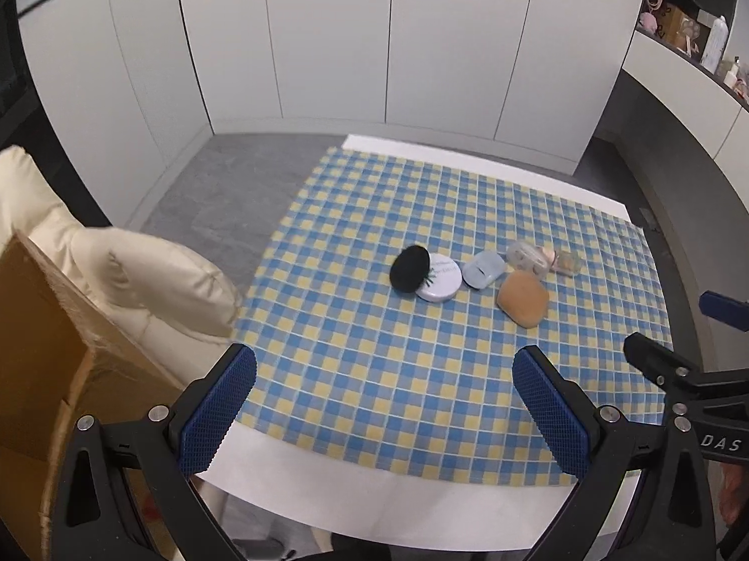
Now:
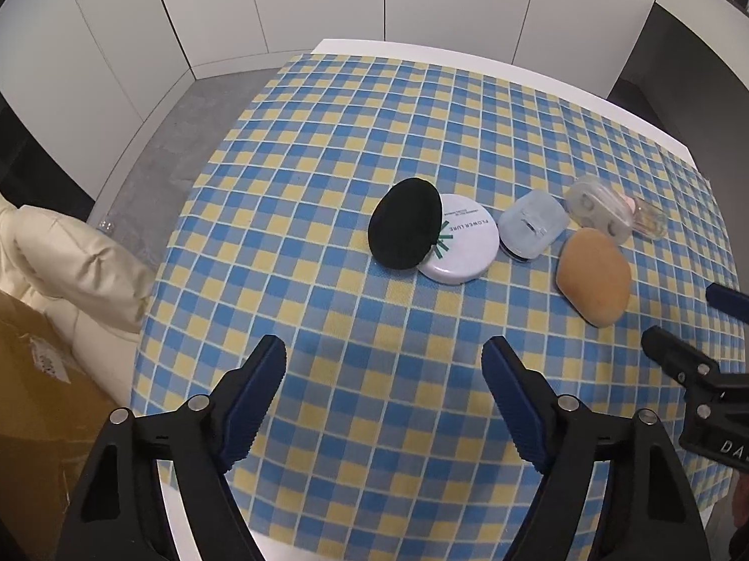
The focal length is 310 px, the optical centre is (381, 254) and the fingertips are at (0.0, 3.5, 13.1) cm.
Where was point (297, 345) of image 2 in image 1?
[350, 333]
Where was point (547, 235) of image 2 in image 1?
[491, 276]
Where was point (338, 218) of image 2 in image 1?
[371, 266]
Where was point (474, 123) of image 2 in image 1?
[452, 208]
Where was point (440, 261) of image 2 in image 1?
[428, 289]
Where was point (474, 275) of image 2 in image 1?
[447, 297]
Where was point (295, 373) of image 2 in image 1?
[350, 348]
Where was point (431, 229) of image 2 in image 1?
[424, 272]
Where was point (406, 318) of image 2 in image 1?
[411, 320]
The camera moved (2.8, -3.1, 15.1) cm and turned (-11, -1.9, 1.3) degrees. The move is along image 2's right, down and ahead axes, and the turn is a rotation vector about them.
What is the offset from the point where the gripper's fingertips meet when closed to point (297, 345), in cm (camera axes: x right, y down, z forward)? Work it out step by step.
In image 1: (350, 333)
Lens distortion: small
Without the rotation = (350, 333) rotated by (11, 1.9, -1.3) degrees = (362, 272)
Shift in y = 272 - 345 = -73 px
Pixels from centre = 272 - 254 = 18 px
Depth = (focal length · move down - pixels from centre · move ahead) / shift = (310 · (-3.1) - 18 · 15.1) / (-73) = (-961 - 271.8) / (-73) = -1232.8 / (-73) = 16.9 cm
Right of the camera ≈ -4.8 cm
Down from the camera ≈ 5.2 cm
Offset = (right, down, depth) - fingertips = (-4.8, 5.2, 16.9) - (0.0, 3.5, 13.1) = (-4.8, 1.7, 3.8) cm
Between the fingers? no
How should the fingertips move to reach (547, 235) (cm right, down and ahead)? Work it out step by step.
In image 1: (491, 276)
Lens distortion: too large to triangulate
Estimated depth ≈ 18.4 cm
Right of the camera ≈ 11.0 cm
Down from the camera ≈ -1.3 cm
Offset = (right, down, depth) - fingertips = (11.0, -1.3, 18.4) - (0.0, 3.5, 13.1) = (11.0, -4.8, 5.3) cm
Between the fingers? no
